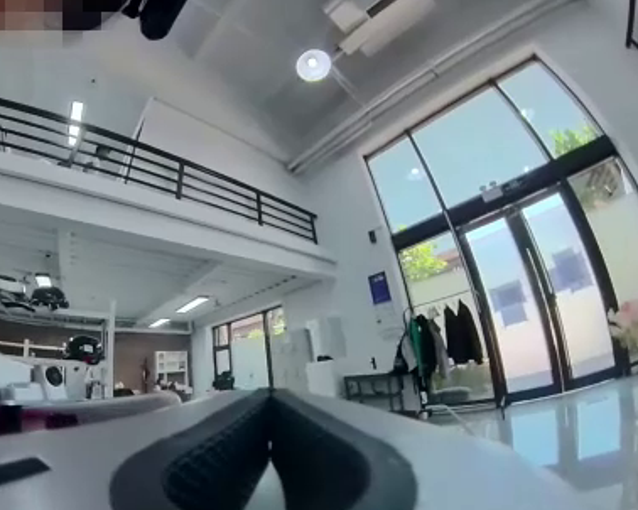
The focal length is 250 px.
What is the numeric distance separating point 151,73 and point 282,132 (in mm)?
2886

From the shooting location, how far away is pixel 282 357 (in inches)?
162.48

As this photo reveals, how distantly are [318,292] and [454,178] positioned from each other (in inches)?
115.21

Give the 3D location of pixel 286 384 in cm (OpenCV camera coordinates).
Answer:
(-50.8, 217.9, 395.6)

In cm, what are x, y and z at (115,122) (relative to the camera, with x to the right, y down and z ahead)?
(-380.2, -262.5, 360.0)

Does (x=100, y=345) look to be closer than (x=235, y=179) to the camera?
Yes

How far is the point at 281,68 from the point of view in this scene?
159.85 inches

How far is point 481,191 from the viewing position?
10.993ft

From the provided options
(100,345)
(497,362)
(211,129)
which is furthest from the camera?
(211,129)

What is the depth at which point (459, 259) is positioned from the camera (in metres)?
3.460

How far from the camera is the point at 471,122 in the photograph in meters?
3.644

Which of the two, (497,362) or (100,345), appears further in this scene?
(497,362)

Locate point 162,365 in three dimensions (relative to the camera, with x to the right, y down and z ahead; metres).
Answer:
(-4.118, 3.013, 5.649)

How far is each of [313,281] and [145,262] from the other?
2830mm

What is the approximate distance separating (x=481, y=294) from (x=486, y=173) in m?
1.748

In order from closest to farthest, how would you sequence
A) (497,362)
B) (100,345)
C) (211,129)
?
(100,345) → (497,362) → (211,129)

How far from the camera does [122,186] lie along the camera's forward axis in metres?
2.038

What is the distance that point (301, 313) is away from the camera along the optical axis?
4651 millimetres

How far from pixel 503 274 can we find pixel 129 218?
4466 millimetres

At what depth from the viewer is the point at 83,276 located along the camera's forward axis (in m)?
2.953

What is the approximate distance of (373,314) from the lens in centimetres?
374.9

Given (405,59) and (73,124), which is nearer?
(73,124)

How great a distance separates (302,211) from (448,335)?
3.038 meters
